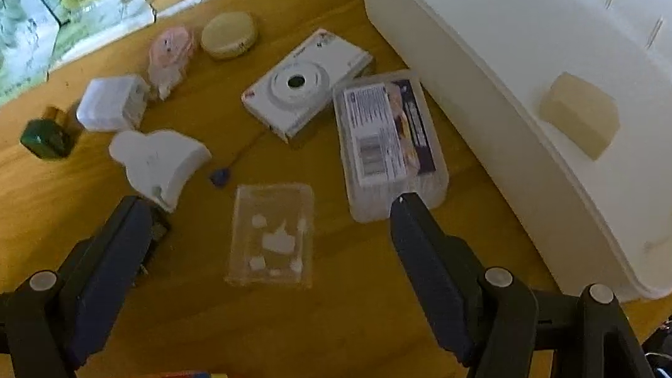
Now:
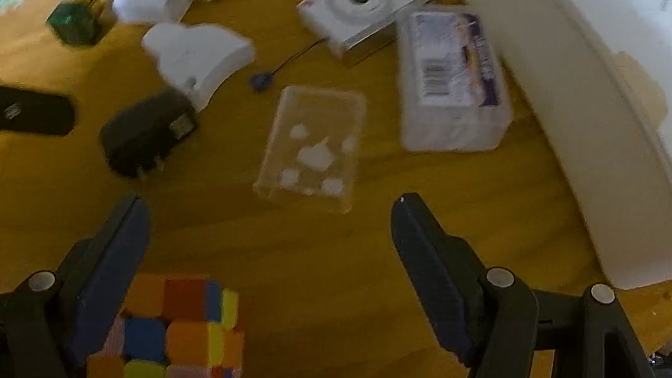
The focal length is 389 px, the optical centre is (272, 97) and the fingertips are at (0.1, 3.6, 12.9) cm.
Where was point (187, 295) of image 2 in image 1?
out of view
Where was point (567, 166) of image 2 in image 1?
[514, 207]
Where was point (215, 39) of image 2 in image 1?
[171, 143]
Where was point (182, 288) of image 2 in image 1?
out of view
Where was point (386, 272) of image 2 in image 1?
[354, 333]
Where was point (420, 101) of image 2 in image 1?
[360, 182]
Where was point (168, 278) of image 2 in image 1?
[164, 375]
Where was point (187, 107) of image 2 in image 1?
[158, 212]
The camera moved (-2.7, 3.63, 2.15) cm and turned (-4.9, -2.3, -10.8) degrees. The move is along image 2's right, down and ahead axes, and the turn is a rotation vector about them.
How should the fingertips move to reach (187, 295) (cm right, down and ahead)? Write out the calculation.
Match in image 1: out of view, so can't triangulate
Depth ≈ 12.9 cm
Right of the camera ≈ -3.2 cm
Down from the camera ≈ 7.4 cm
From the fingertips = (right, down, depth) − fingertips = (-3.2, 7.4, 12.9) − (0.1, 3.6, 12.9) = (-3.3, 3.8, 0.0) cm
Between the fingers? no
